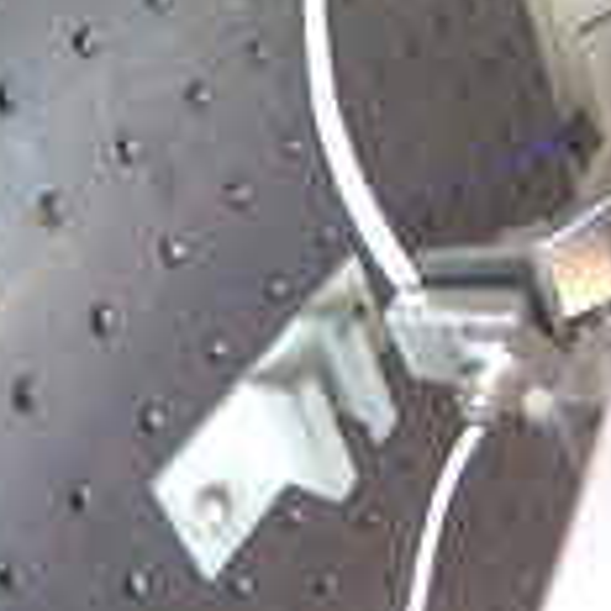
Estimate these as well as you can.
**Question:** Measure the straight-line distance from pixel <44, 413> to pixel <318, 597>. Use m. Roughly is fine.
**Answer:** 0.10m

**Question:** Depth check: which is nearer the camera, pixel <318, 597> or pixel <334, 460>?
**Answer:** pixel <334, 460>

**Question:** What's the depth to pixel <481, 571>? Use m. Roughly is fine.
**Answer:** 0.23m

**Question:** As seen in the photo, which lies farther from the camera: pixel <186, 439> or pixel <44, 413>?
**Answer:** pixel <186, 439>

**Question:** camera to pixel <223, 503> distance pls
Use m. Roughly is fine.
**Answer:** 0.15m

